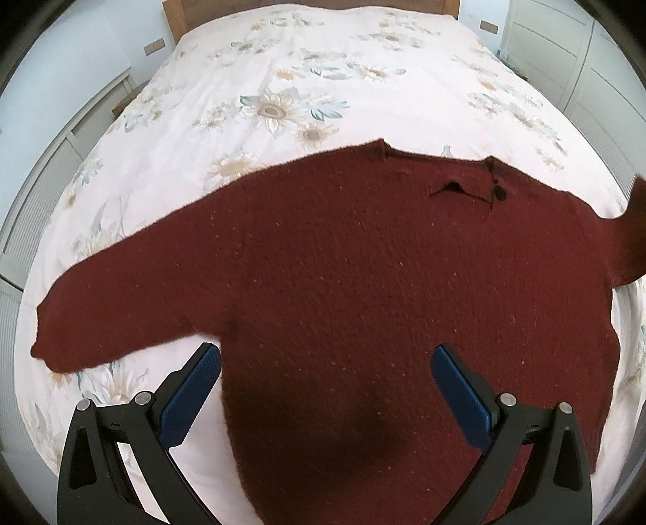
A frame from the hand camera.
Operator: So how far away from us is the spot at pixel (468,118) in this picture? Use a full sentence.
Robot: Along the camera's viewing axis, the spot at pixel (468,118) is 30.9 centimeters out.
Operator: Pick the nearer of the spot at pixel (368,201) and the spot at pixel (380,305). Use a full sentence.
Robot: Depth-wise, of the spot at pixel (368,201) and the spot at pixel (380,305), the nearer is the spot at pixel (380,305).
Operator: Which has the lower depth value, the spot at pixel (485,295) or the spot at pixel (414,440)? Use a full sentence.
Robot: Between the spot at pixel (485,295) and the spot at pixel (414,440), the one more in the foreground is the spot at pixel (414,440).
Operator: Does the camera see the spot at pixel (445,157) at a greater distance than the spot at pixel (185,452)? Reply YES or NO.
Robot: YES
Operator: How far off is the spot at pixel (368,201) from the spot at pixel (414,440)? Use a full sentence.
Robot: The real-world distance between the spot at pixel (414,440) and the spot at pixel (368,201) is approximately 21.7 centimeters.
